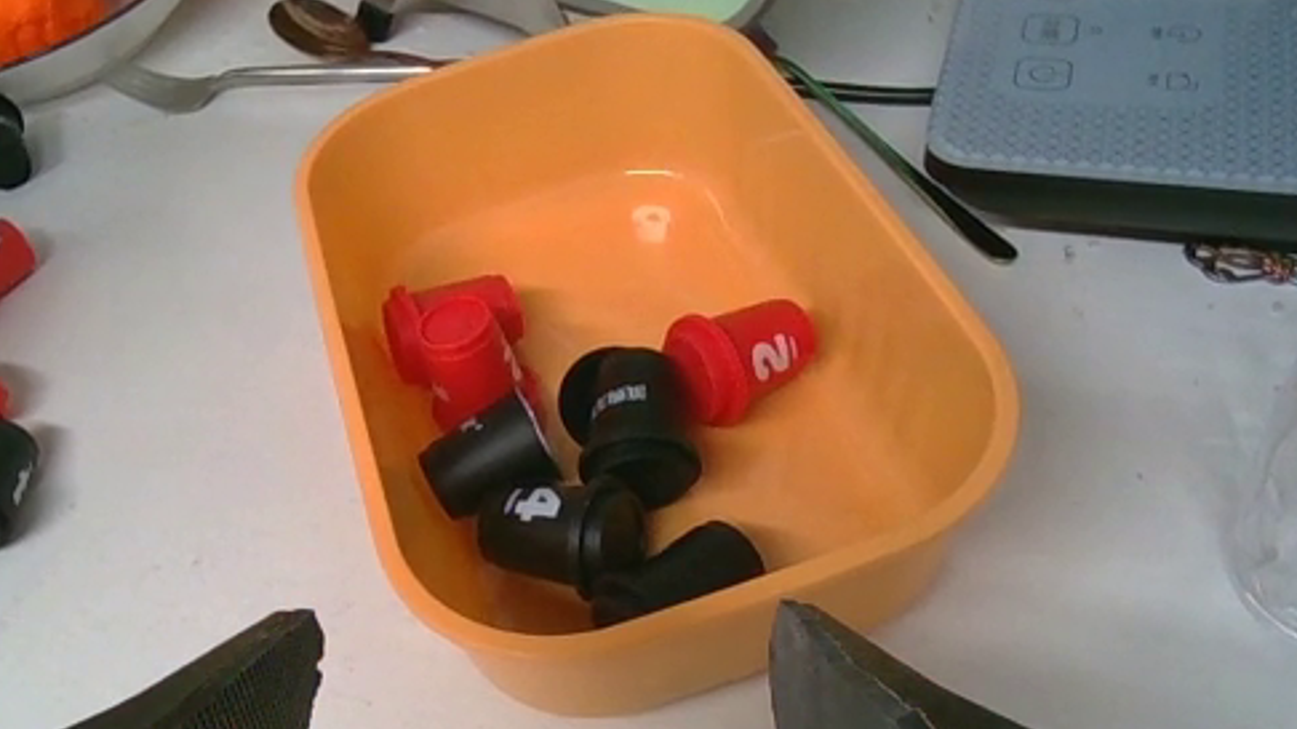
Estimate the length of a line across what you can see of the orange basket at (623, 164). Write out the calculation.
True span ≈ 16.3 cm
Edges: (353, 458), (926, 254)
Span in the image = √((926 − 353)² + (458 − 254)²) = 608 px
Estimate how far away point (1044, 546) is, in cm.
29.9
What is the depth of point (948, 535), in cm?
23.9
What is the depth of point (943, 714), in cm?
10.0
